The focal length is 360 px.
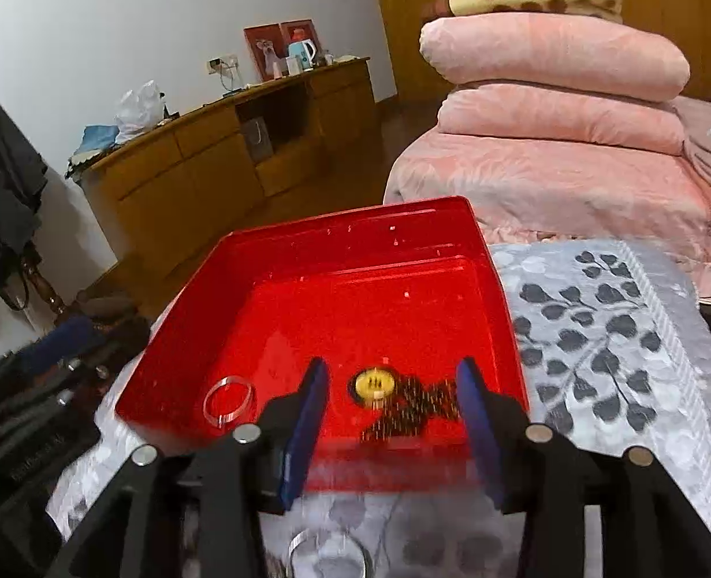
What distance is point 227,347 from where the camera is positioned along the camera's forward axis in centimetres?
31.6

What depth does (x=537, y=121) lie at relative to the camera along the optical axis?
64.8 centimetres

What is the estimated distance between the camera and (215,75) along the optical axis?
1.822m

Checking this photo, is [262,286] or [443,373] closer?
[443,373]

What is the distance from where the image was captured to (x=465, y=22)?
2.009 feet

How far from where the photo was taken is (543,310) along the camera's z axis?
0.831 feet

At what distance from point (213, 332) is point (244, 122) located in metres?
1.722

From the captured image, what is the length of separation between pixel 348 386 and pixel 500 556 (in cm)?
15.2

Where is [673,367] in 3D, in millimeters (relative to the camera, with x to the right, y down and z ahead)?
(222, 59, 171)

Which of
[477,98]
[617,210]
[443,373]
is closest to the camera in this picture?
[443,373]

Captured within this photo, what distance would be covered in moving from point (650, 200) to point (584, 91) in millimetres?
309

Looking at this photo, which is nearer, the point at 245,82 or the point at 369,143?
the point at 245,82

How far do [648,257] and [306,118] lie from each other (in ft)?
7.129

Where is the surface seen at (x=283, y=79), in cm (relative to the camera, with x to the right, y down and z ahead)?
(-43.8, -117.4, 173.6)

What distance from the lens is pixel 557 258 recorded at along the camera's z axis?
295 mm

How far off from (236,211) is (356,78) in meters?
1.410

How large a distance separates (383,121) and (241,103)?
159.7 cm

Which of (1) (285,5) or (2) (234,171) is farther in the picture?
(1) (285,5)

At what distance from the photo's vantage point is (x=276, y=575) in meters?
0.143

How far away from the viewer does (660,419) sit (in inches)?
5.91

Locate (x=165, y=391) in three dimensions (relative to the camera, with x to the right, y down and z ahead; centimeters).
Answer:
(-14.6, 7.7, 23.6)

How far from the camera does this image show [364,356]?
0.271 m

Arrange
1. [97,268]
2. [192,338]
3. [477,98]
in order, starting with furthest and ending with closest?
1. [97,268]
2. [477,98]
3. [192,338]
